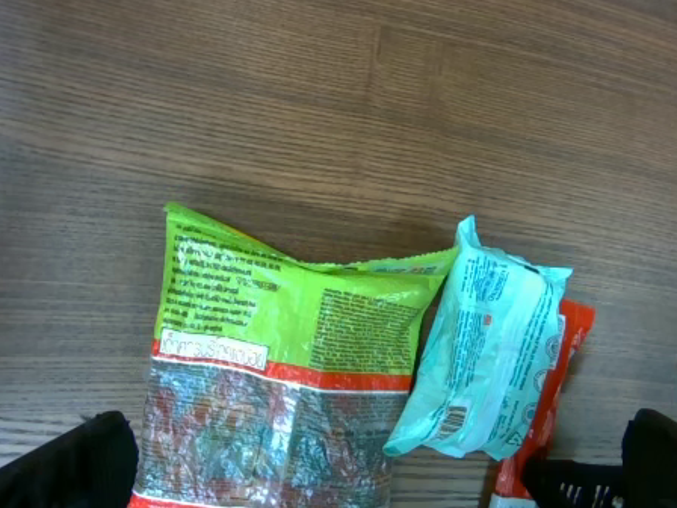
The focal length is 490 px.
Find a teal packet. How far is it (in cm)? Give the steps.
Position in the image: (496, 336)
Edges: (452, 455), (518, 257)
Apparent size = √((518 - 452)² + (455 - 257)²) = 209 px
Real size ≈ 11.0 cm
Depth = focal length × real size / apparent size = 490 × 11.0 / 209 = 25.8 cm
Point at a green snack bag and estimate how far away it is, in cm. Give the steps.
Position in the image: (284, 337)
Edges: (151, 369), (403, 405)
Apparent size = √((403 - 151)² + (405 - 369)²) = 255 px
Real size ≈ 12.2 cm
Depth = focal length × real size / apparent size = 490 × 12.2 / 255 = 23.4 cm
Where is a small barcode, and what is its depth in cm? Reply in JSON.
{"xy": [452, 422], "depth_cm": 24.6}
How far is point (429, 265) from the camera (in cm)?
24.7
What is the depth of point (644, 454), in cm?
8.8
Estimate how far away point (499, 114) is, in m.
0.28
